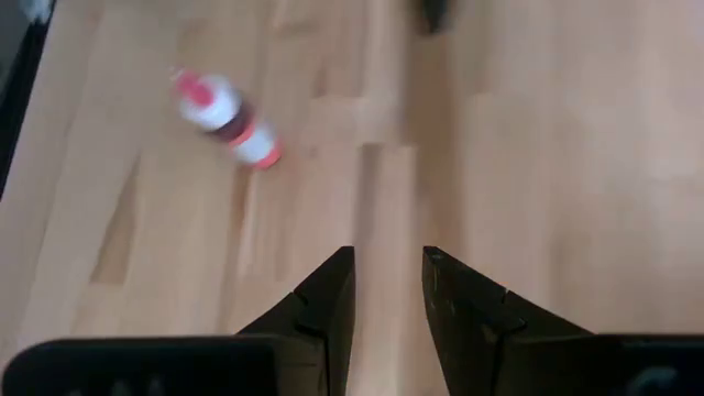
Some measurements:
Operator: 6 inches: is the surface at (35, 79) farther than that from the camera?
Options: Yes | No
Robot: Yes
Operator: Kindly provide the distance between the surface at (35, 79) and the surface at (147, 266).
Options: 4.4 inches | 8.6 inches | 16.9 inches | 33.1 inches
Robot: 8.6 inches
Operator: How far off is the surface at (541, 187) from the surface at (547, 131)?
Options: 1.8 inches | 0.6 inches | 0.9 inches | 1.3 inches
Robot: 1.8 inches
Operator: What depth would a depth sensor at the camera report for the surface at (541, 187)?
Options: 25.7 inches | 16.5 inches | 40.0 inches | 10.6 inches
Robot: 10.6 inches
Operator: From where this photo was taken, how far away is the surface at (508, 162)?
Options: 10.9 inches | 6.5 inches | 18.2 inches
Robot: 10.9 inches
Operator: Report the depth value at the surface at (340, 125).
Options: 11.6 inches | 28.8 inches | 45.4 inches | 18.3 inches
Robot: 11.6 inches
Operator: Camera distance of the surface at (461, 120)?
Options: 5.5 inches | 1.3 inches | 2.7 inches | 11.3 inches
Robot: 11.3 inches
Operator: depth from camera for the surface at (147, 266)
Options: 22.3 inches | 11.3 inches
Robot: 11.3 inches
